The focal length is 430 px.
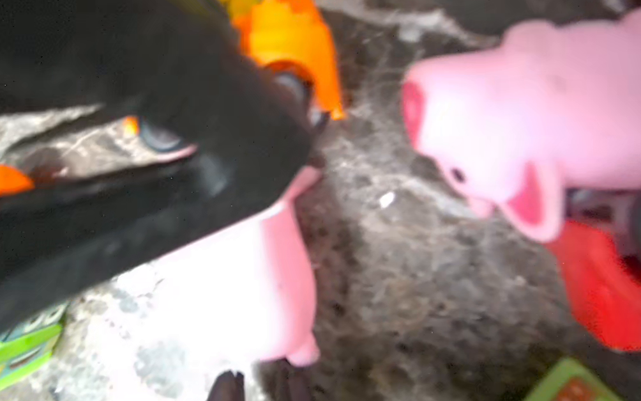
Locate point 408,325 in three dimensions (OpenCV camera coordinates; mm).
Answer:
(19, 25, 106)

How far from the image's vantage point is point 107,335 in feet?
0.392

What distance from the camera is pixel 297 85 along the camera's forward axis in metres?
0.076

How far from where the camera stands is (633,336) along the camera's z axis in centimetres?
7.6

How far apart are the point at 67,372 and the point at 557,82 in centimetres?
13.7

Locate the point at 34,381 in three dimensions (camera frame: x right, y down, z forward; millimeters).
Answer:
(-86, 51, 125)

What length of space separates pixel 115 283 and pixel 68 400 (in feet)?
0.119

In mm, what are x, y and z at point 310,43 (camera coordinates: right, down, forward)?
(-2, -27, 77)

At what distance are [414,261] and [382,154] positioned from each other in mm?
24

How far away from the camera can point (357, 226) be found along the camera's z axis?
10.6cm

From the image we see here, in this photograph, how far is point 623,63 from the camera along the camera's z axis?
0.070 meters

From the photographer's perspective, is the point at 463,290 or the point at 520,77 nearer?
the point at 520,77

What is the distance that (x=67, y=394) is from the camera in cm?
12.3

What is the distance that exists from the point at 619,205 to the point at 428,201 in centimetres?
3.6

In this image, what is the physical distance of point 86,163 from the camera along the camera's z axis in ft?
0.380

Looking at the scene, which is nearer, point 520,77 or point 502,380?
point 520,77

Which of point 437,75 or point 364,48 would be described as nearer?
point 437,75

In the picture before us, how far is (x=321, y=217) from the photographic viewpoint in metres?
0.107

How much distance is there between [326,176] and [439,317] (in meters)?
0.038

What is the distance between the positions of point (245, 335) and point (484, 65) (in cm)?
6.4

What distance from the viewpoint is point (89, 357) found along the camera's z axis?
121mm
